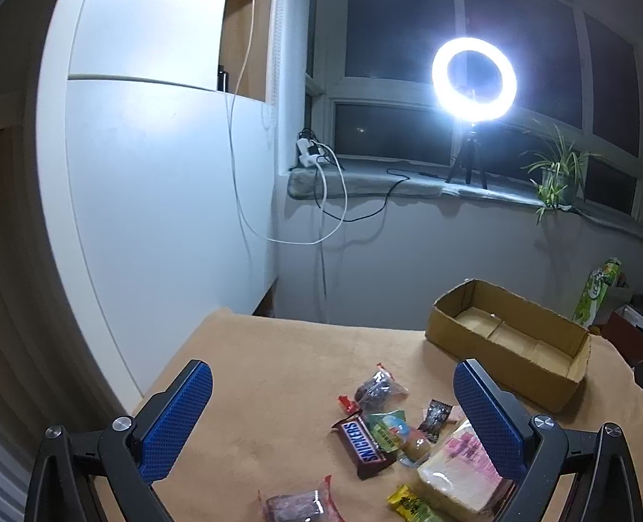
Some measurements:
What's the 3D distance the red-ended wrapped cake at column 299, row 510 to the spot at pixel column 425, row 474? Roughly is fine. approx. 0.12 meters
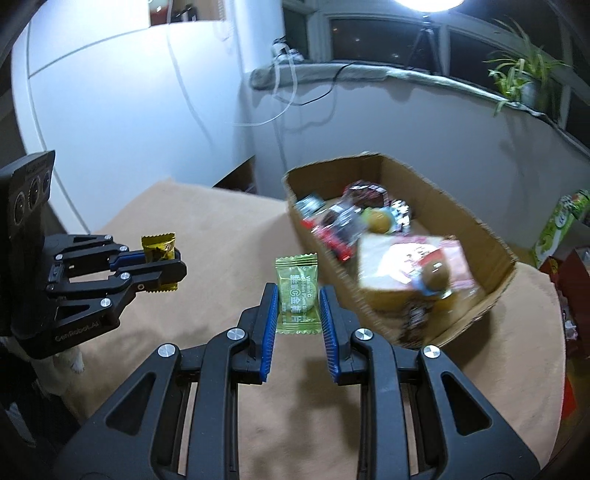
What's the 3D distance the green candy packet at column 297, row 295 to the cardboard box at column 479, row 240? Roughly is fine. approx. 0.21 meters
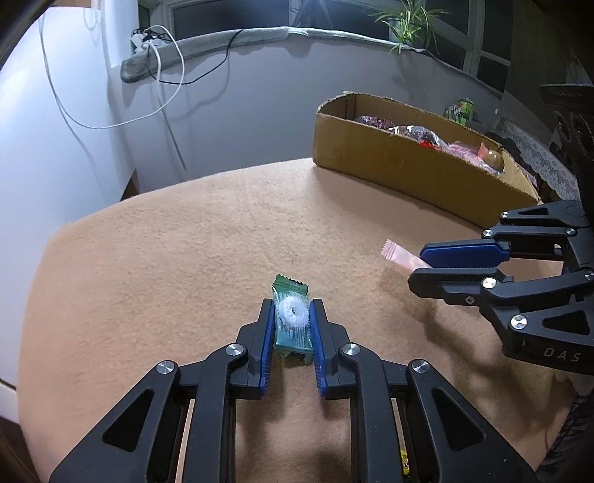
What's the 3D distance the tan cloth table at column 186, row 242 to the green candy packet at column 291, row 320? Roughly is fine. approx. 0.11 meters
